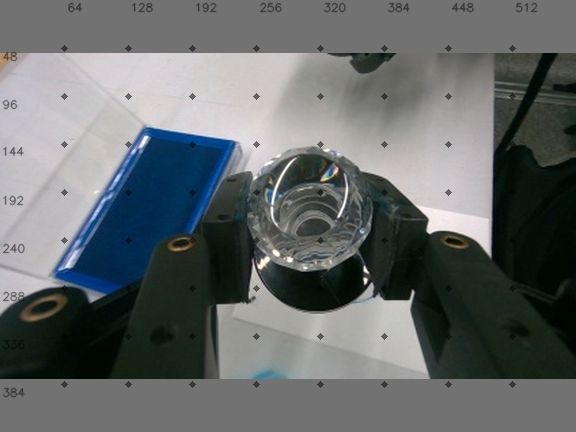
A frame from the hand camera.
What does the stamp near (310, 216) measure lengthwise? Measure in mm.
approximately 60 millimeters
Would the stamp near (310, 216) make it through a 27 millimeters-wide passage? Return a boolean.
false
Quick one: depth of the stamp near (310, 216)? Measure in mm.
approximately 102 millimeters
